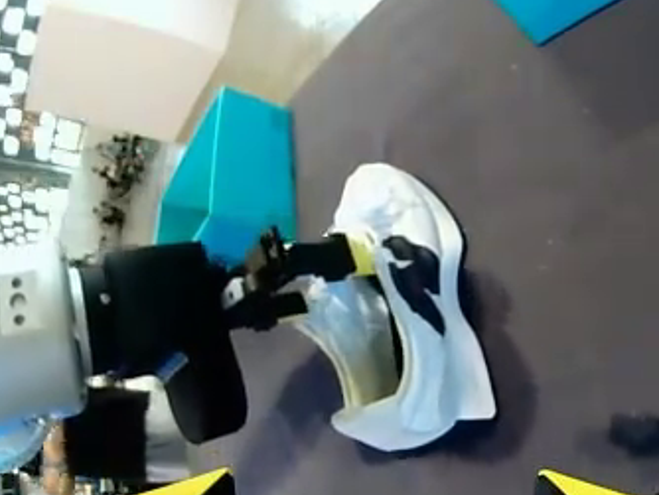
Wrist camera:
Comparing the point at (614,340) and the point at (326,381), the more distant object is the point at (326,381).
The estimated depth of the point at (81,95) from the camera is 515 centimeters.
Along the camera's viewing axis, the point at (488,182) is 36 centimeters out.
